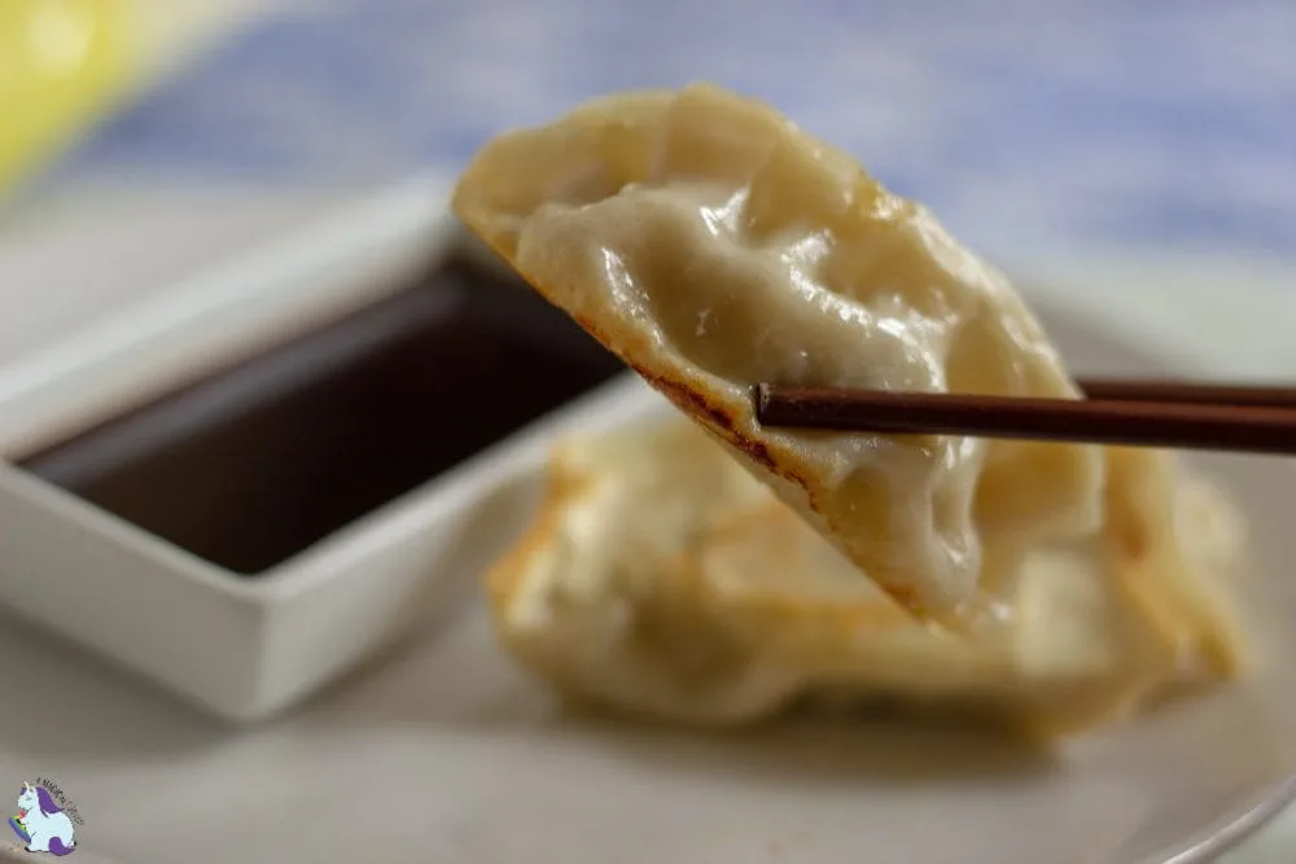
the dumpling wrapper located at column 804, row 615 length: 8 cm
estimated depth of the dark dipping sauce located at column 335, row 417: 26 cm
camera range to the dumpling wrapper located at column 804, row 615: 23 cm
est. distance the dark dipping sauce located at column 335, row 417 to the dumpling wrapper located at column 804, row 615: 6 cm
